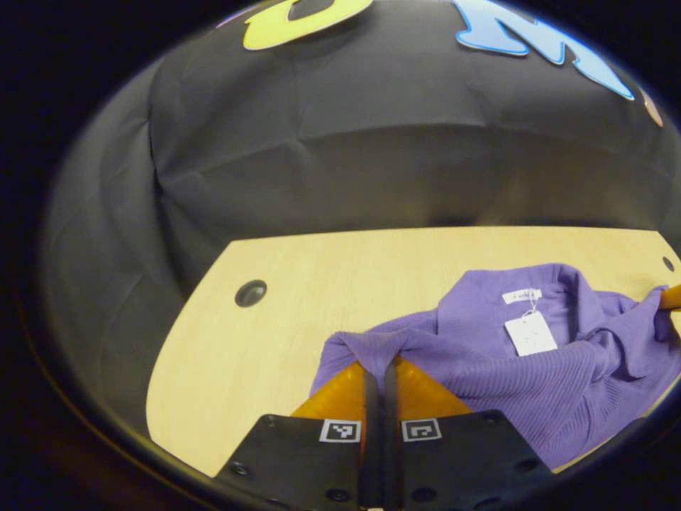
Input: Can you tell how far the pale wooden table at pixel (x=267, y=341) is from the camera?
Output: 26.1 cm
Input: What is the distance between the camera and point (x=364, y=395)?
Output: 8.2 cm
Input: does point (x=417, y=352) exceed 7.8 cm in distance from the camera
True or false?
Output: true
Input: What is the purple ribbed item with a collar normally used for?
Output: It is normally worn as clothing on the upper body.
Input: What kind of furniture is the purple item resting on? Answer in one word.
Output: Table
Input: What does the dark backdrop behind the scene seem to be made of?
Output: Black fabric
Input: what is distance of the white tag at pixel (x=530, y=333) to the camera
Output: 15.9 cm
